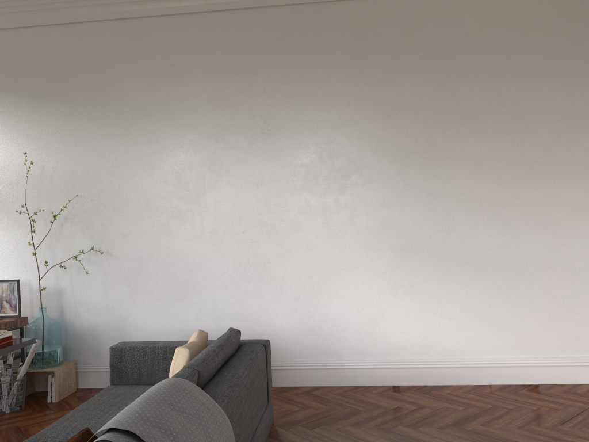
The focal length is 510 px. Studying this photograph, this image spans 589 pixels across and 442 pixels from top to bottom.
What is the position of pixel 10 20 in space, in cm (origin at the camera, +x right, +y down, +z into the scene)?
(-287, -214, 516)

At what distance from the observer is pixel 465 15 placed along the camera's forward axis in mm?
4733

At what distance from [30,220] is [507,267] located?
4533 millimetres

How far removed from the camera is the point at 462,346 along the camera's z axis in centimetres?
475

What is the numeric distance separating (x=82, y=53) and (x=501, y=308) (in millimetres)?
4764

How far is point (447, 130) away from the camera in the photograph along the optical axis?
4754 millimetres

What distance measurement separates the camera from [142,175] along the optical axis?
505 cm

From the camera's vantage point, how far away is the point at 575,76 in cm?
464

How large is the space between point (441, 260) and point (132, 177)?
3.11 meters

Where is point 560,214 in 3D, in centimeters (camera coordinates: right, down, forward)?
(243, -16, 465)

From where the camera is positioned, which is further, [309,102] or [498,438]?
[309,102]

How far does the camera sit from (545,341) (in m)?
4.67

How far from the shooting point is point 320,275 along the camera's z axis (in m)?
4.87

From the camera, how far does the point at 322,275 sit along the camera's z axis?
487 cm

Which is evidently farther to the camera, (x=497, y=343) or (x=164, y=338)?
(x=164, y=338)

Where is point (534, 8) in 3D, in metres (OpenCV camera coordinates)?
(2.20, -2.05, 4.67)

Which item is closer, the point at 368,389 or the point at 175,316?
the point at 368,389

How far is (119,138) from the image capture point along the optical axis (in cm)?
507

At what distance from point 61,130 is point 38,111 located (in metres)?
0.31

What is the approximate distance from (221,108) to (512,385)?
3.76 meters

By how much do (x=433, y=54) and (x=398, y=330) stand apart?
102 inches
